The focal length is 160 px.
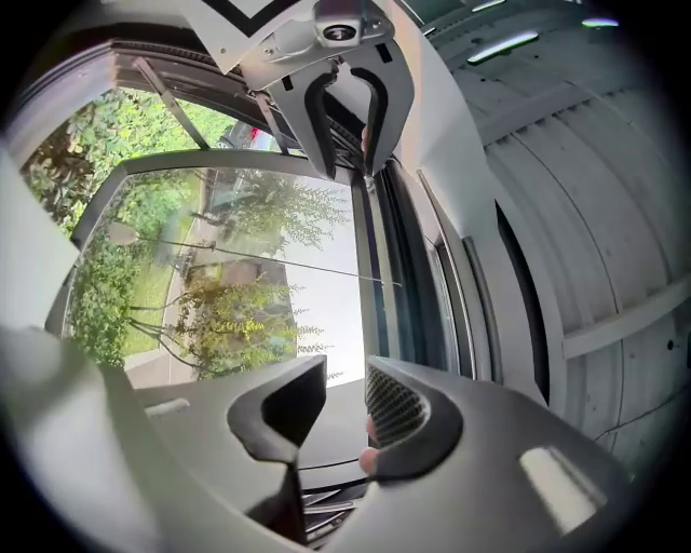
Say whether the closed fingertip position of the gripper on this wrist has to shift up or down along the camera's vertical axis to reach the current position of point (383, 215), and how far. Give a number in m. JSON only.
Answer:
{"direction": "up", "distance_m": 0.179}

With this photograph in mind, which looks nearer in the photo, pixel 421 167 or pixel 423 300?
pixel 423 300

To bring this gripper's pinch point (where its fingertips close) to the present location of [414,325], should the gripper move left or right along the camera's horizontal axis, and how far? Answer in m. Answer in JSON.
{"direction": "right", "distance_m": 0.112}

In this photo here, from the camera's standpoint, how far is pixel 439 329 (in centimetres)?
22.8

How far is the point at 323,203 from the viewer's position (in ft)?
1.240

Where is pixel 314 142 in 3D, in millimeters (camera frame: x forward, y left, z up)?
(110, 24, 109)

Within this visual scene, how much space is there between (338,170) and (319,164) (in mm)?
329

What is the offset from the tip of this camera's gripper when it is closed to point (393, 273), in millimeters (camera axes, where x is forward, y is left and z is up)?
(168, -91, 57)

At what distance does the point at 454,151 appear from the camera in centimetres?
35.1

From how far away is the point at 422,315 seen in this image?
238 mm

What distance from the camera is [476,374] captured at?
0.772 ft

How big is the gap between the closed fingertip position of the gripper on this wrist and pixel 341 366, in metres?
0.186

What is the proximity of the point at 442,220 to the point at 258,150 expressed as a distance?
0.502 m

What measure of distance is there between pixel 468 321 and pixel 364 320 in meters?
0.212

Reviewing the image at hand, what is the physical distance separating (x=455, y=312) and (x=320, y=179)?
2.794ft

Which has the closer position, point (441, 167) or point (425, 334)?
point (425, 334)

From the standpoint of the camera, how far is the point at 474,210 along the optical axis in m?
0.569

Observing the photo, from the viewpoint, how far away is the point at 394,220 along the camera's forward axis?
12.21 inches

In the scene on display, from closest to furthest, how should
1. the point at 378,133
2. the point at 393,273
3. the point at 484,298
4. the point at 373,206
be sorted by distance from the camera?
the point at 378,133 < the point at 393,273 < the point at 373,206 < the point at 484,298

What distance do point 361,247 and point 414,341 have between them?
0.211 meters

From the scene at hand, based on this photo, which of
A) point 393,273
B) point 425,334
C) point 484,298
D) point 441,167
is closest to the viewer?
point 425,334

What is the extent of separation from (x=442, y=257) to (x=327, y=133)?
93.5cm

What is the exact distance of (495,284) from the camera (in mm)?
643

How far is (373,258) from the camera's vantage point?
31.6 centimetres

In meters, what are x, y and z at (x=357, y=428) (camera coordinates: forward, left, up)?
(0.229, -0.024, -0.270)

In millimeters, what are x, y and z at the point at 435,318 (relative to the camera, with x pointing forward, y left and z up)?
(235, -144, -66)

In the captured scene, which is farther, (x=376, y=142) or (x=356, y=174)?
(x=356, y=174)
